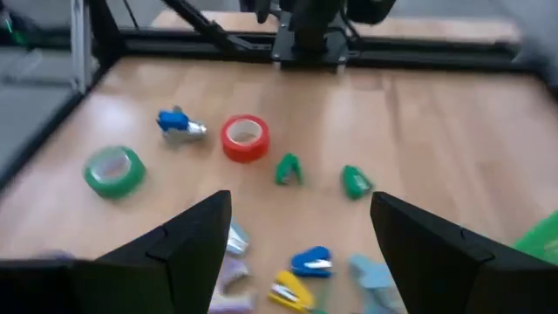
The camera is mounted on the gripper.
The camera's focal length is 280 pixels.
In this image, is the claw-shaped stapler remover @ 310,262 less than 27 centimeters from the tips of the fingers? (Y/N) -> Y.
From the wrist camera, does the orange tape roll show up left or right of the gripper? -> left
Is the gripper going to be short of the orange tape roll even after moving 15 centimeters in the direction it points? (Y/N) -> Y.
